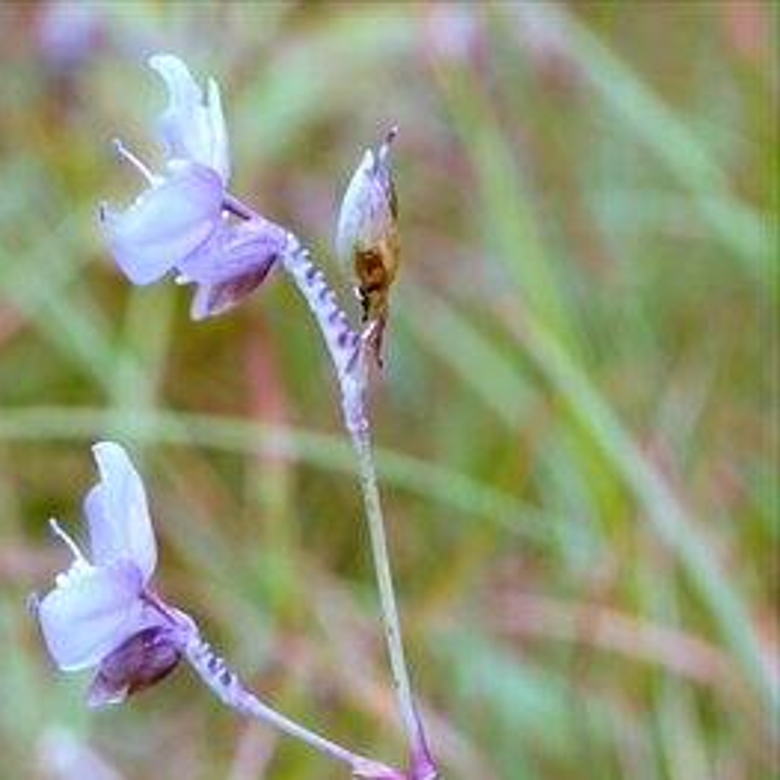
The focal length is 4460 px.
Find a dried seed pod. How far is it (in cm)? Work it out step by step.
Location: (372, 238)
Edge pixels: (378, 363), (384, 137)
Size in the image = sqrt((384 - 378)^2 + (363 - 137)^2) = 226 px
Physical size ≈ 1.3 cm
Distance from the camera = focal length * physical size / size in the image = 4460 * 1.3 / 226 = 25.7 cm
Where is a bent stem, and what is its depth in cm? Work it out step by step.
Location: (366, 476)
Edge pixels: (289, 232), (425, 778)
Size in the image = sqrt((425 - 289)^2 + (778 - 232)^2) = 563 px
Physical size ≈ 3.2 cm
Distance from the camera = focal length * physical size / size in the image = 4460 * 3.2 / 563 = 25.3 cm
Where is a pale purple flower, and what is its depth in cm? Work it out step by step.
Location: (191, 206)
Edge pixels: (167, 54), (209, 315)
Size in the image = sqrt((209 - 167)^2 + (315 - 54)^2) = 264 px
Physical size ≈ 1.5 cm
Distance from the camera = focal length * physical size / size in the image = 4460 * 1.5 / 264 = 25.3 cm
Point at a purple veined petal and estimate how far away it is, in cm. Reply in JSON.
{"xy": [120, 514], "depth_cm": 26.1}
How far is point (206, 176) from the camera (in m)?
0.256
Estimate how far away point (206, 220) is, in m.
0.256
